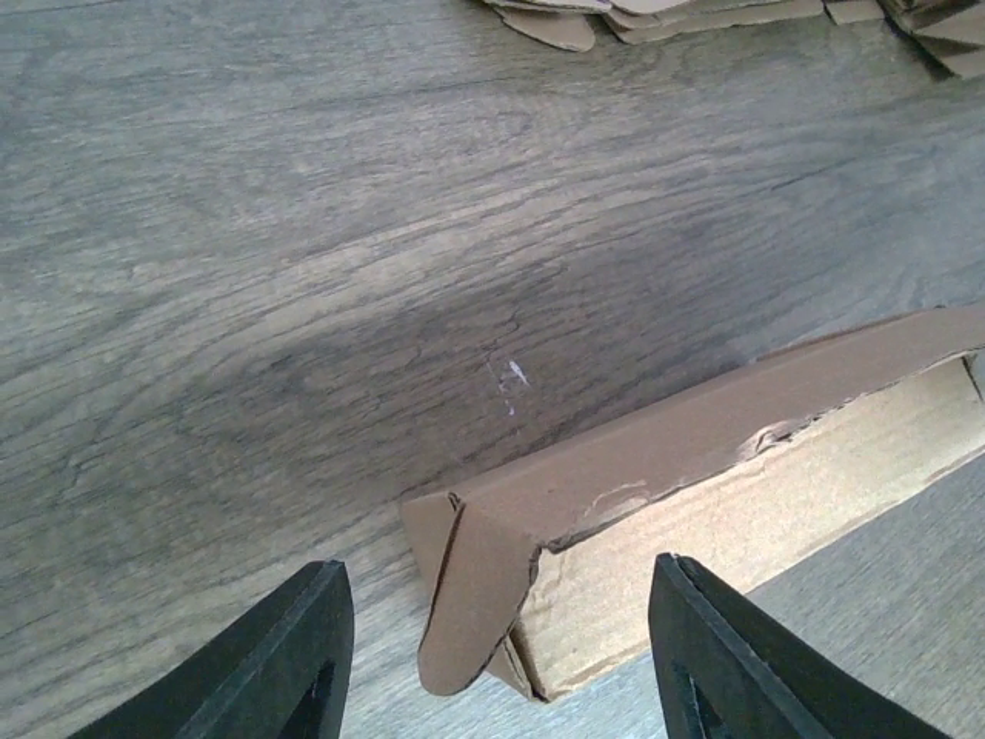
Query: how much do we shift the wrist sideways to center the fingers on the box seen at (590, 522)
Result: 14 mm to the right.
